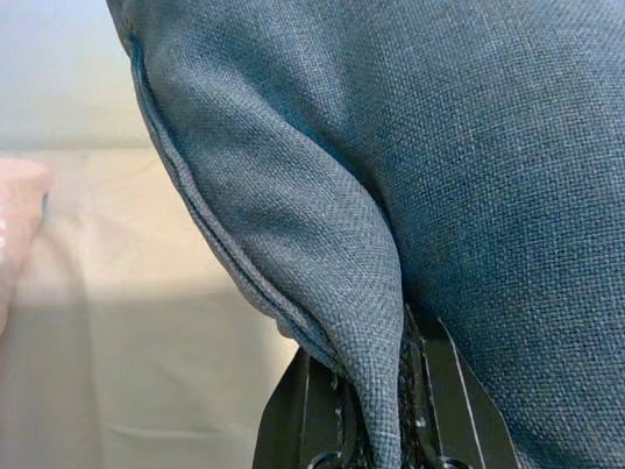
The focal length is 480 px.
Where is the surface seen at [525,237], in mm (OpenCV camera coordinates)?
(38, 1, 85)

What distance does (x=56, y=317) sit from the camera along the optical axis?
0.52m

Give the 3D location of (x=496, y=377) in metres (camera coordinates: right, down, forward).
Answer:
(0.033, 0.026, 0.086)

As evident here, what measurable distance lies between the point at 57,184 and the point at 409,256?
0.66 m

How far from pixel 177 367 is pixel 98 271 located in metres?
0.17

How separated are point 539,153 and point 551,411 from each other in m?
0.04

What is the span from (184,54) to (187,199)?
3.5 centimetres

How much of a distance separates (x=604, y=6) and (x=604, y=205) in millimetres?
45

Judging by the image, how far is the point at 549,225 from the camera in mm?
83

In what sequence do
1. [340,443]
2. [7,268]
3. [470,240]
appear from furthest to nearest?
1. [7,268]
2. [470,240]
3. [340,443]

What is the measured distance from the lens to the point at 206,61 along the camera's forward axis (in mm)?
108

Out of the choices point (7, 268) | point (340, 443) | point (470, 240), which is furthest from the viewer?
point (7, 268)

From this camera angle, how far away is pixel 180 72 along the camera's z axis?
0.11 m

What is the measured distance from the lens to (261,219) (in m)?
0.09

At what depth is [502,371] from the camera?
8.6 centimetres

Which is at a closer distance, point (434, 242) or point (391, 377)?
point (391, 377)

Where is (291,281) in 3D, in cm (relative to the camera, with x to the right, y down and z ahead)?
(-0.3, 0.8, 7.9)

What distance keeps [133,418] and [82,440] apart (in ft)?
0.15

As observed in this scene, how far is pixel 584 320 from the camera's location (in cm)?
8.1

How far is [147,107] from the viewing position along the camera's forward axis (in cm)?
11.8

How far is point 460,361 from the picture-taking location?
0.267 ft

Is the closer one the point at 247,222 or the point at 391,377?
the point at 391,377

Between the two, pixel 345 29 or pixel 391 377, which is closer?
pixel 391 377
